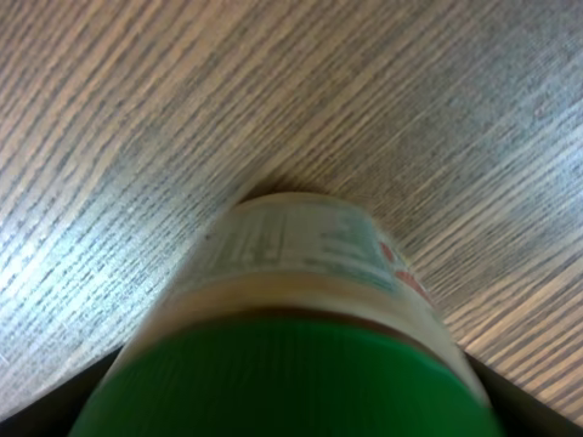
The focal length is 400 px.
farthest of pixel (299,324) and pixel (194,35)	pixel (194,35)
pixel (371,206) camera depth (mm)	115
pixel (413,108) camera distance (mm)	106
sensor-to-pixel (56,37) distance (mm)	103
estimated 3D distance, pixel (413,108) to pixel (56,37) (mm)	97
pixel (43,143) distance from lens (mm)	113
